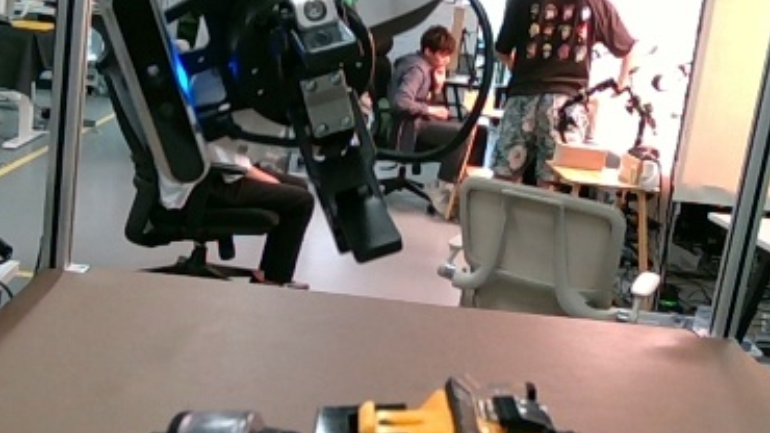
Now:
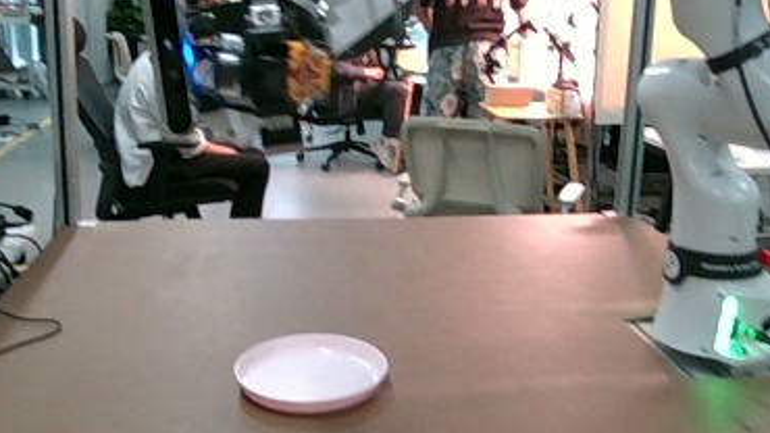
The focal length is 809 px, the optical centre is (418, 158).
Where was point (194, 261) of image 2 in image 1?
[186, 341]
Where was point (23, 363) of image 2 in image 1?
out of view
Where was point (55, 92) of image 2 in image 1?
[57, 111]
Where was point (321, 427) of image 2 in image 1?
out of view
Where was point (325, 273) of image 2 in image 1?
[345, 381]
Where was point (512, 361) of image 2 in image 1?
out of view
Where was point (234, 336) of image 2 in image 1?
out of view
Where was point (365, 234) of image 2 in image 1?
[402, 325]
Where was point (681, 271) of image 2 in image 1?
out of view
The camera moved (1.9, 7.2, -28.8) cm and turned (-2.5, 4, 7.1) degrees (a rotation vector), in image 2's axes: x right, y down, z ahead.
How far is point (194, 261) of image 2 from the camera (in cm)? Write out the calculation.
In image 1: (186, 341)
Lens distortion: small
Without the rotation = (186, 341) rotated by (2.5, -4, -7.1) degrees = (149, 339)
Shift in y = 339 - 261 = 78 px
Pixels from centre = 339 - 158 = 181 px
Depth = (focal length * move down - pixels from centre * move ahead) / shift = (809 * 7.2 - 181 * (-28.8)) / 78 = (5824.8 - (-5212.8)) / 78 = 11037.6 / 78 = 141.5 cm
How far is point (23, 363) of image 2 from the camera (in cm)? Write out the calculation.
In image 1: out of view, so can't triangulate
Depth: about 101.3 cm
